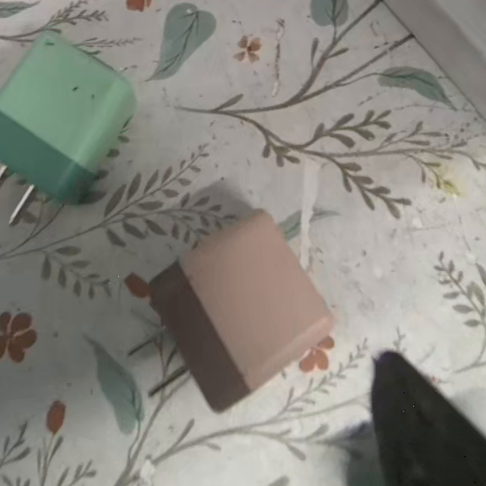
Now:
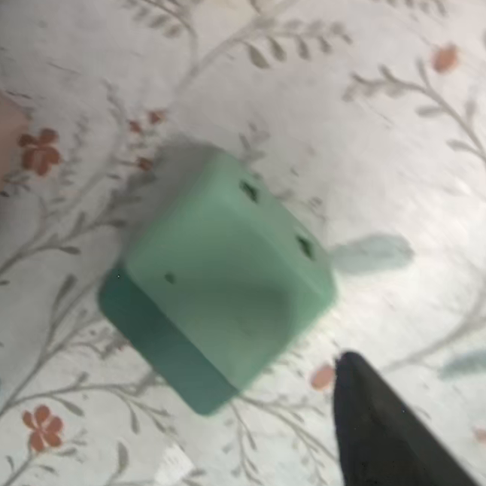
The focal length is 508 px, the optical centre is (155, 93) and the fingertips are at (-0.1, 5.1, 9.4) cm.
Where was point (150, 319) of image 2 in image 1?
out of view
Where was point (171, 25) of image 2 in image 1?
[472, 317]
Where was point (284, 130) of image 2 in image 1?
out of view
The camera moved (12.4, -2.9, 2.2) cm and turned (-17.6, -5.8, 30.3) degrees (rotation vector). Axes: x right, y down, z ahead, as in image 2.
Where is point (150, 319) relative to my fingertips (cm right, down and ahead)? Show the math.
Match in image 1: out of view, so can't triangulate
Depth: about 12.3 cm
Right of the camera: about -0.1 cm
Down from the camera: about 5.1 cm
Offset = (right, down, depth) - fingertips = (-0.1, 5.1, 12.3) - (-0.1, 5.1, 9.4) = (0.0, 0.0, 2.9) cm
Between the fingers? no
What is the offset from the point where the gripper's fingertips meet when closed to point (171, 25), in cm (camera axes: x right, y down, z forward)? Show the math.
Match in image 1: (472, 317)
Lens distortion: small
Corrected for the turn = (472, 317) rotated by (17.6, 5.8, -30.3) degrees = (568, -41)
Disparity in x = 568 - 171 = 397 px
Pixels from centre = 568 - 155 = 413 px
Depth = (focal length * move right - pixels from centre * move ahead) / disparity = (508 * 12.4 - 413 * 2.2) / 397 = (6299.2 - 908.6) / 397 = 5390.6 / 397 = 13.6 cm
Right of the camera = (x - centre x) * depth / focal length = (171 - 155) * 13.6 / 508 = 0.4 cm
Down from the camera = (y - centre y) * depth / focal length = (25 - 93) * 13.6 / 508 = -1.8 cm
Offset = (right, down, depth) - fingertips = (0.4, -1.8, 13.6) - (-0.1, 5.1, 9.4) = (0.5, -6.9, 4.2) cm
Between the fingers? no
